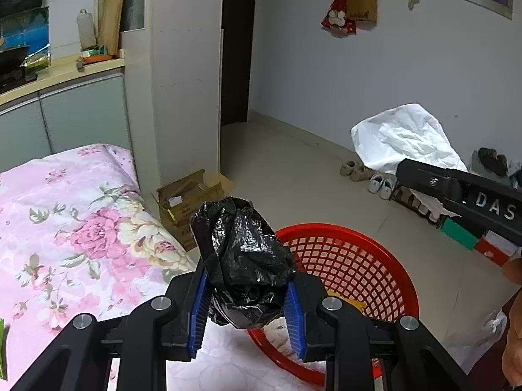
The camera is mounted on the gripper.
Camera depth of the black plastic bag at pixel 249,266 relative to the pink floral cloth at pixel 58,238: closer.
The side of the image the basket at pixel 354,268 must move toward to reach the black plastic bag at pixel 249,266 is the left.
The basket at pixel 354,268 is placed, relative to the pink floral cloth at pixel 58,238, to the right in this shot.
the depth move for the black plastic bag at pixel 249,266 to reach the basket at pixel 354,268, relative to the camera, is farther
